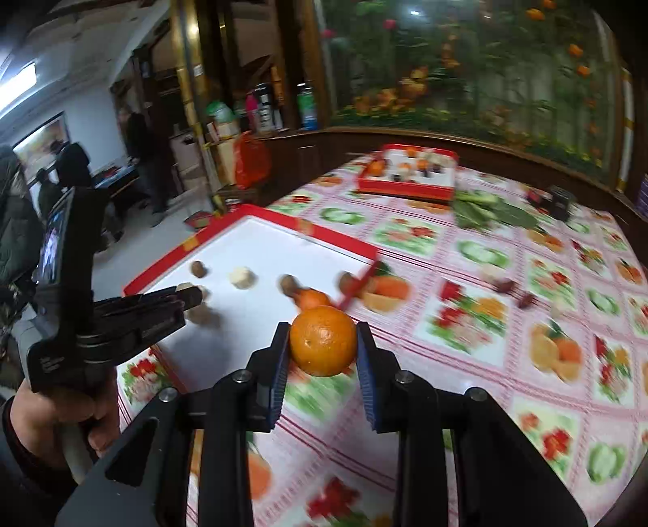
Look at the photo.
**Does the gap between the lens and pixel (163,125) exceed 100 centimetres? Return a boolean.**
true

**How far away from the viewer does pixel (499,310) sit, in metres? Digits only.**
0.225

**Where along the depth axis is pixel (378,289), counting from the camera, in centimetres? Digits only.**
28.2

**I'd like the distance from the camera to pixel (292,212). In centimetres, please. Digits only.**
44.1

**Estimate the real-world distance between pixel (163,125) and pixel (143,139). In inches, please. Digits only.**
14.9

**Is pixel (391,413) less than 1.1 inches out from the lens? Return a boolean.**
false

